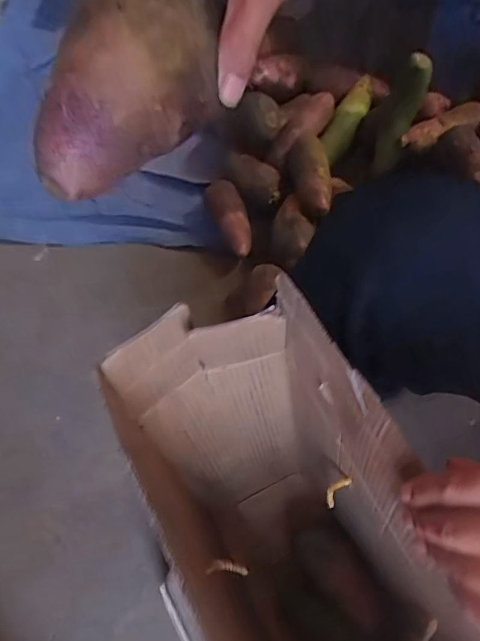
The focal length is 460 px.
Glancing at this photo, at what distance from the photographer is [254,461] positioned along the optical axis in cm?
50.3

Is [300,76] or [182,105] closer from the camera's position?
[182,105]

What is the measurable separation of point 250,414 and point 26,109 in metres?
1.152

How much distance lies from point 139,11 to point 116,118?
5.5 centimetres

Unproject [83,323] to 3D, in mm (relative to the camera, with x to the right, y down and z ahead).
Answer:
(-260, 33, 915)

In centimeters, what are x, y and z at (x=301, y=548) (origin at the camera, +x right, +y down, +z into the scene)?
(6.5, 25.4, 46.3)

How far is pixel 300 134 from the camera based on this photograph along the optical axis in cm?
101.7

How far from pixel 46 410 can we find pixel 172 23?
0.694 metres

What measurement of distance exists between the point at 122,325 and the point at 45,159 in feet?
2.126

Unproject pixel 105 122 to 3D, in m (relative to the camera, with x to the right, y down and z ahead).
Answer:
(-0.058, -0.083, 0.275)

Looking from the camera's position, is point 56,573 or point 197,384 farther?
point 56,573

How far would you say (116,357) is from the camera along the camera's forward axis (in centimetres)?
29.0

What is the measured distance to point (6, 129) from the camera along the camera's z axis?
1320 millimetres

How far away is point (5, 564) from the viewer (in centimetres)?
69.9

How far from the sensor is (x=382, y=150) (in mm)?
1007

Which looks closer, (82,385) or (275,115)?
(82,385)

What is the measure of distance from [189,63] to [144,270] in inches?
26.03

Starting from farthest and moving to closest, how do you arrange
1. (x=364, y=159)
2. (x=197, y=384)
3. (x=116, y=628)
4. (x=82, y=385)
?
(x=364, y=159)
(x=82, y=385)
(x=116, y=628)
(x=197, y=384)

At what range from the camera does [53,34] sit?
4.979ft

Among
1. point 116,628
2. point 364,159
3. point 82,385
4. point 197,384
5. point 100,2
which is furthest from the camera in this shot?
point 364,159

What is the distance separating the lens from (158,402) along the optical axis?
364 millimetres

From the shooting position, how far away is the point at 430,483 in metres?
0.195

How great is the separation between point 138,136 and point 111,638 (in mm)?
613
